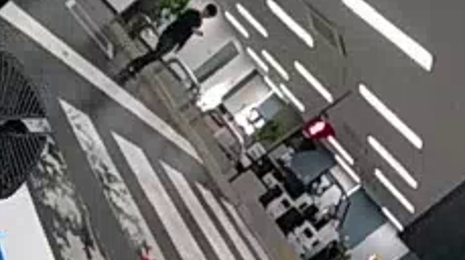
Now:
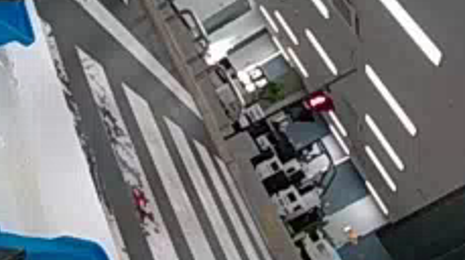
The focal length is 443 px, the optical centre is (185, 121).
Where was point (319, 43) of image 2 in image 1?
[309, 73]
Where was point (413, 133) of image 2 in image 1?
[419, 146]
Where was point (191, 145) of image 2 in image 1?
[194, 188]
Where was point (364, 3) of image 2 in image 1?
[345, 22]
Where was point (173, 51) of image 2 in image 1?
[165, 100]
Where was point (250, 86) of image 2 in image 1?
[249, 128]
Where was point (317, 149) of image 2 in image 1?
[327, 181]
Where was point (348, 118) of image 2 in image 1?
[351, 145]
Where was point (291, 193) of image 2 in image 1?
[307, 229]
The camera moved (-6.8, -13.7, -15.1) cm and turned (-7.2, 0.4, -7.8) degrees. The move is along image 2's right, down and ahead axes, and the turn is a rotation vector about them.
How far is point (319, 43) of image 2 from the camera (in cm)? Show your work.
Same point in image 1: (309, 73)
Lens distortion: small
Corrected for the turn = (309, 73) rotated by (7.2, -0.4, 7.8) degrees = (317, 33)
Shift in y = 33 − 43 = -10 px
Pixels from centre = 33 − 121 = -88 px
Depth = (focal length × move down − pixels from centre × move ahead) ÷ shift = (443 × (-13.7) − (-88) × (-15.1)) ÷ (-10) = (-6069.1 − 1328.8) ÷ (-10) = -7397.9 ÷ (-10) = 739.8 cm
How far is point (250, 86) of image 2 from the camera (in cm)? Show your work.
Same point in image 1: (249, 128)
Lens distortion: small
Corrected for the turn = (249, 128) rotated by (7.2, -0.4, 7.8) degrees = (248, 81)
Shift in y = 81 − 86 = -5 px, too small to triangulate
Estimated depth ≈ 769.6 cm
